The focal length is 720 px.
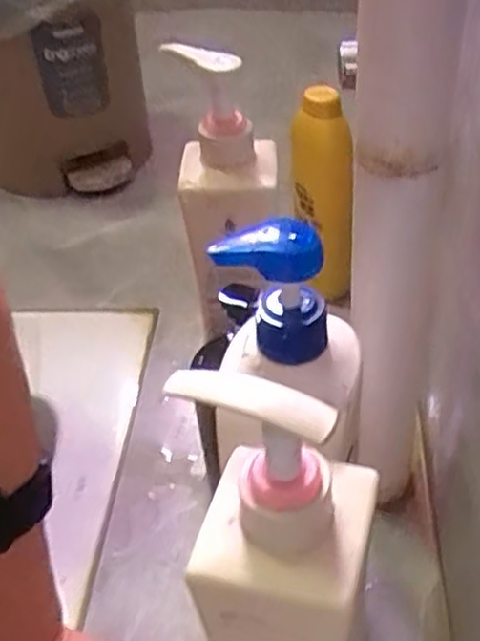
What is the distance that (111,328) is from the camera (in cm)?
73.0

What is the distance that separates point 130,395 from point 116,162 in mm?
363

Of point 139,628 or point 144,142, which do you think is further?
point 144,142

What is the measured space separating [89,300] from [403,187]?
355 mm

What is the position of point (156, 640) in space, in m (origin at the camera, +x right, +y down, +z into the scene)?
(-0.055, 0.214, 0.481)

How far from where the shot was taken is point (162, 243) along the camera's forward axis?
0.812 m

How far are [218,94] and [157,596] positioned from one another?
0.343m

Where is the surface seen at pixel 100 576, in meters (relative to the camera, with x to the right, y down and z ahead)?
(-0.098, 0.184, 0.523)

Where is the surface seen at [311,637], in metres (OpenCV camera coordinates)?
(0.028, 0.124, 0.273)

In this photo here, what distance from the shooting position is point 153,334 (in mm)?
724

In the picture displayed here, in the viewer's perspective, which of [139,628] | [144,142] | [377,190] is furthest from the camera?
[144,142]

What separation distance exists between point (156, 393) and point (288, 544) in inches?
16.77

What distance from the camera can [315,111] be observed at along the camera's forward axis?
24.31 inches

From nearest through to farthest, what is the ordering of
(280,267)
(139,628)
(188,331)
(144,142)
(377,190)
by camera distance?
(280,267)
(139,628)
(377,190)
(188,331)
(144,142)

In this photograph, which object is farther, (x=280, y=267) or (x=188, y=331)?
(x=188, y=331)

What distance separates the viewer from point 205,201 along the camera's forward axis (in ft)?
1.604

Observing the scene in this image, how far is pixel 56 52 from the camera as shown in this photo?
802 mm

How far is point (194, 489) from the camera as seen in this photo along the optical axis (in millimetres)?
569

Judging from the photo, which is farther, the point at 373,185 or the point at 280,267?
the point at 373,185

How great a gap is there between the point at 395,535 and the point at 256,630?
0.881 feet

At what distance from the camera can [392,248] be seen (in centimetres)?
63.1

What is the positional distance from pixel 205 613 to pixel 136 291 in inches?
20.04

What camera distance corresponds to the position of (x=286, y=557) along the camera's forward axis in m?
0.263
